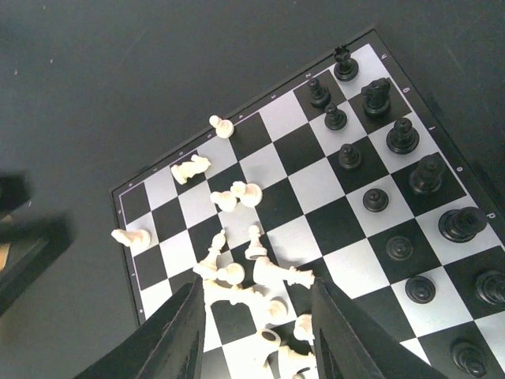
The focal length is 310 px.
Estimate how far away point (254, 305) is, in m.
0.223
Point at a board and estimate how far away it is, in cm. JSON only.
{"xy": [318, 228], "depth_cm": 21.5}
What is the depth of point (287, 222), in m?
0.225
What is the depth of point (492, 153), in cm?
19.3
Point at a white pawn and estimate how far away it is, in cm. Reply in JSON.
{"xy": [225, 128], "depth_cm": 25.7}
